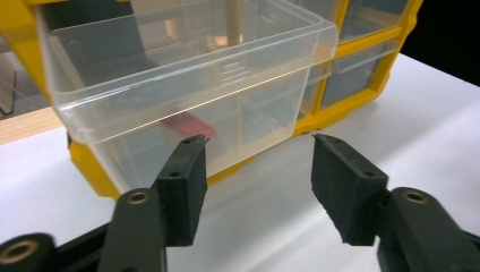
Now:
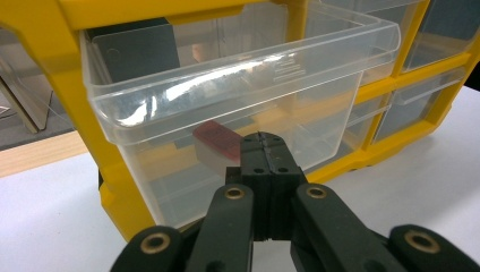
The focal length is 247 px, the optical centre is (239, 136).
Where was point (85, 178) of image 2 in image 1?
[58, 150]
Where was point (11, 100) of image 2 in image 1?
out of view
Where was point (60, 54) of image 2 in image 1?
[20, 26]
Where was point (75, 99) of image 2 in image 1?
[38, 65]
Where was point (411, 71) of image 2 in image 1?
[348, 43]
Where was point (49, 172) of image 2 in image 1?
[21, 147]
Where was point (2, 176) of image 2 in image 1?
out of view
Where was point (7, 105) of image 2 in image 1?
out of view
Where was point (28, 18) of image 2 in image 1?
out of view
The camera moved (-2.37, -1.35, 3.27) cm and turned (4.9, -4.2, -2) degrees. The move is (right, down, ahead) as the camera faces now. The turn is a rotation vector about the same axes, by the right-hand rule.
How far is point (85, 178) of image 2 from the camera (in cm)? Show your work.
Match in image 1: (58, 150)
Lens distortion: small
Without the rotation = (58, 150) rotated by (-4.9, 4.2, 2) degrees = (83, 164)
Parallax in y = 164 - 178 = -14 px
Pixels from centre = 164 - 136 = 28 px
Depth = (focal length · move down - pixels from centre · move ahead) / parallax = (247 · (-1.35) - 28 · 3.27) / (-14) = (-333.45 - 91.56) / (-14) = -425.01 / (-14) = 30.4 cm
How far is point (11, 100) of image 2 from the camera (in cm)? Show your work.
Match in image 1: out of view, so can't triangulate
Depth ≈ 132.7 cm
